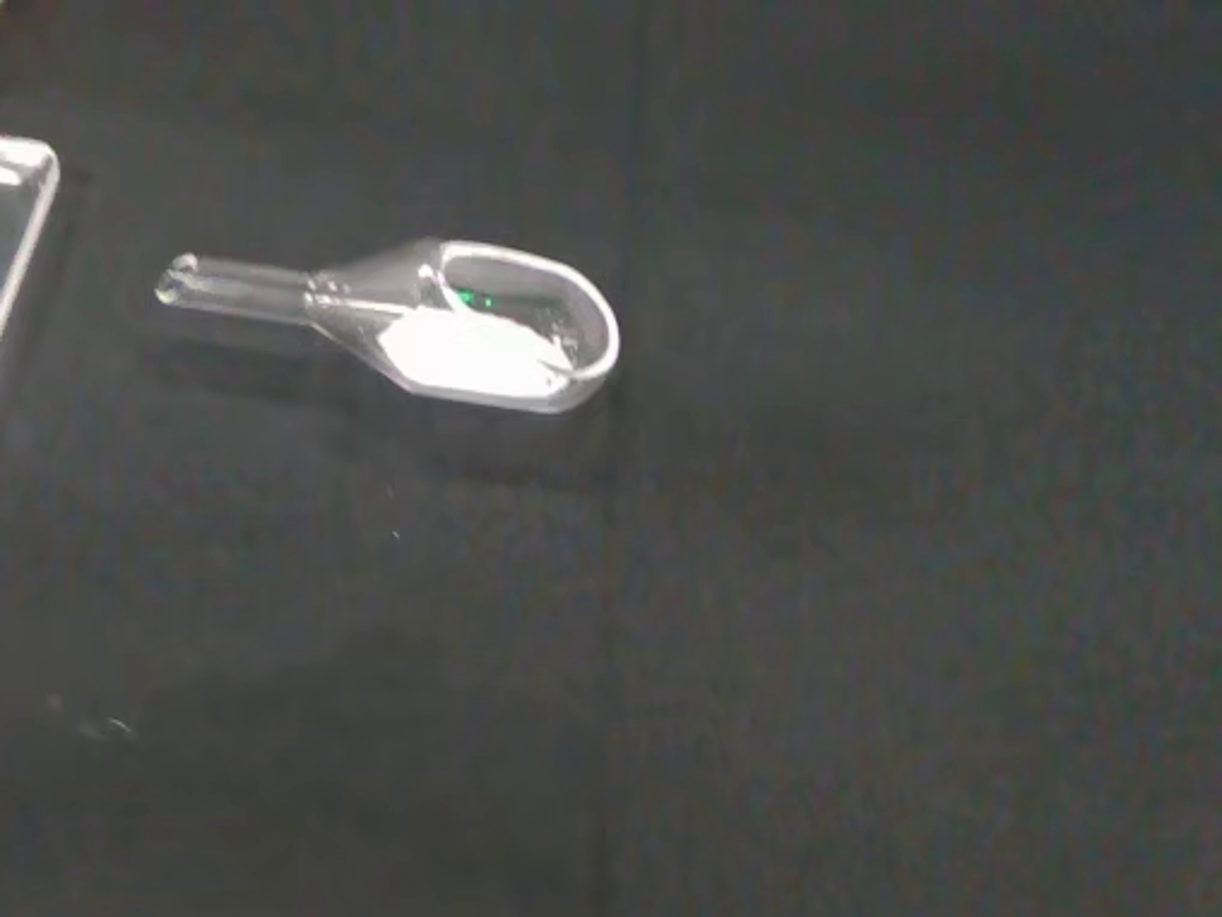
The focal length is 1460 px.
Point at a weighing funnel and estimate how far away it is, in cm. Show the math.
Position in the image: (453, 323)
Opposite edges: (161, 279), (618, 344)
Apparent size = sqrt((618 - 161)^2 + (344 - 279)^2) = 462 px
Actual size ≈ 11.1 cm
Depth = focal length * actual size / apparent size = 1460 * 11.1 / 462 = 35.1 cm
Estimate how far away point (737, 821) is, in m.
0.300
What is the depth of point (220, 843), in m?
0.286
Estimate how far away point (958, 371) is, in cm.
37.0
